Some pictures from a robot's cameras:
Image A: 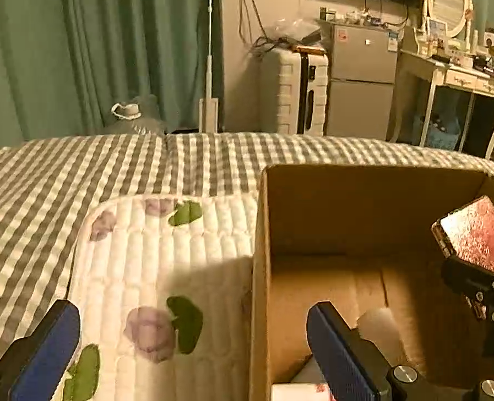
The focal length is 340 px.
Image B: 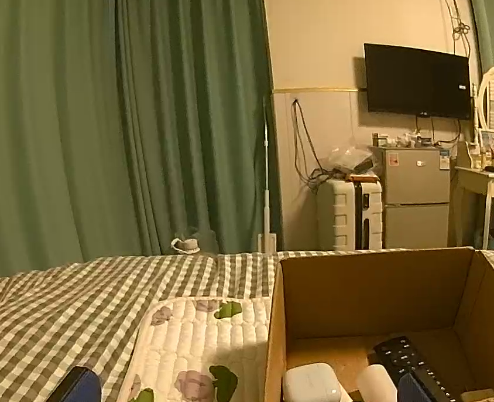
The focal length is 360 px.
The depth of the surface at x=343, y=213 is 175.7 centimetres.
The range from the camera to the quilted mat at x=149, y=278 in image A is 27.8 centimetres.
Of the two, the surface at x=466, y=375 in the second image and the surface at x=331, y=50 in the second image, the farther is the surface at x=331, y=50 in the second image.
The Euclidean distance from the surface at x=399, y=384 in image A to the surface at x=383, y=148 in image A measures 47.3 centimetres.
